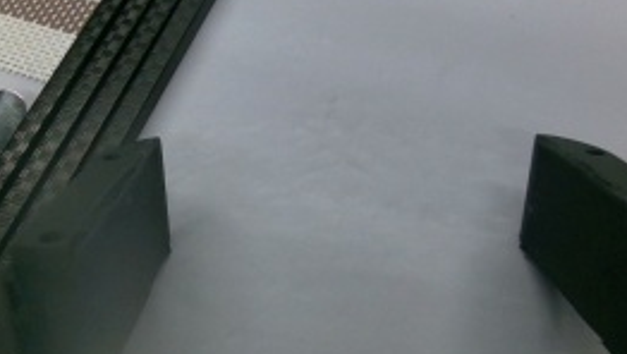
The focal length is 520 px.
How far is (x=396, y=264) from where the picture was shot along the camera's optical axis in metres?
0.104

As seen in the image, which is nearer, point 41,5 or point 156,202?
point 156,202

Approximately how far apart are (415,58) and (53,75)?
8.4 cm

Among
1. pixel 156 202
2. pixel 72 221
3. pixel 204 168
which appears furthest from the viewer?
pixel 204 168

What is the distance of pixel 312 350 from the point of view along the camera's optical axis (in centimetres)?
9.7

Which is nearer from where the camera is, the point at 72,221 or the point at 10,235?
the point at 72,221

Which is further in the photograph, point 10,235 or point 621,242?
point 10,235

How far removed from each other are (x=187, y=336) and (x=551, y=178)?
0.227 ft

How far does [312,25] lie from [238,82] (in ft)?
0.082

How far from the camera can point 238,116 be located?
11.7 centimetres

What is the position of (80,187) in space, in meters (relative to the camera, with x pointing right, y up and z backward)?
(-0.033, -0.001, -0.072)

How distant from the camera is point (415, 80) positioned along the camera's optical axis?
12.3 cm

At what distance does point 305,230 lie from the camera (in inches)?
4.20

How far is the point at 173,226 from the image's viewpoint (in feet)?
0.349

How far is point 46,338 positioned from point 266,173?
58 mm

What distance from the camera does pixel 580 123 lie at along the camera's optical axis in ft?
0.390

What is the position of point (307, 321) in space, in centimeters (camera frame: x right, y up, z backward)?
(-0.1, -2.7, -10.0)

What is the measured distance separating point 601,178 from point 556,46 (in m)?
0.065

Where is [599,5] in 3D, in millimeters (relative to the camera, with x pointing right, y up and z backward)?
(74, 45, -134)

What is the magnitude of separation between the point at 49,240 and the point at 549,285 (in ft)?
0.292

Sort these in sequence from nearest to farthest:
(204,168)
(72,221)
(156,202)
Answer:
1. (72,221)
2. (156,202)
3. (204,168)

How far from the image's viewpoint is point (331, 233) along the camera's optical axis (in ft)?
0.350

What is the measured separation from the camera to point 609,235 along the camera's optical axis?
72 mm
